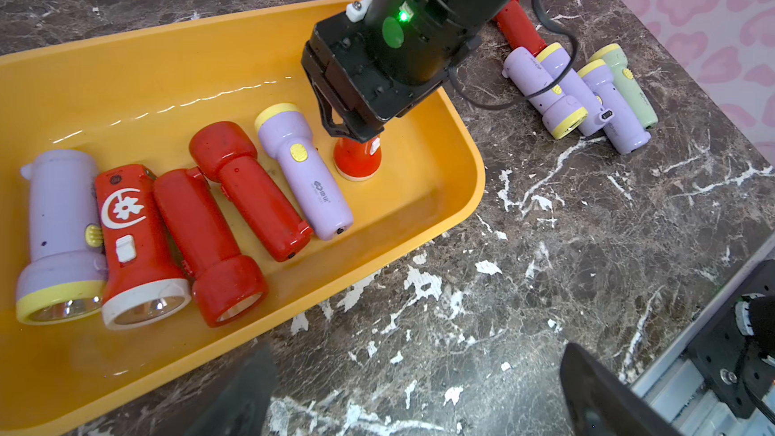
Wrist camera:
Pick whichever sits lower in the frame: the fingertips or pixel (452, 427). pixel (452, 427)
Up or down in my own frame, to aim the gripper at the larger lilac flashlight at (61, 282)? down
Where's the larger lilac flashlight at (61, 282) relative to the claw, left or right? left
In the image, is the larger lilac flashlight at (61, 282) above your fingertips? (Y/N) Y
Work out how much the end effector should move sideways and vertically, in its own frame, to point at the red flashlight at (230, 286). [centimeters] left: 13.1 cm and down: 6.6 cm
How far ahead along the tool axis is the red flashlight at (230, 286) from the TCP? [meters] roughly 0.098 m
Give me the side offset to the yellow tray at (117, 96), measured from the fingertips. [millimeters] left: 263 mm
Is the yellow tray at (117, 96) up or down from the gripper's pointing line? up
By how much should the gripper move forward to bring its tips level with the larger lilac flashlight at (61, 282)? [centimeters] roughly 8.3 cm
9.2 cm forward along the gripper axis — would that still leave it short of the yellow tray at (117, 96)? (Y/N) Y
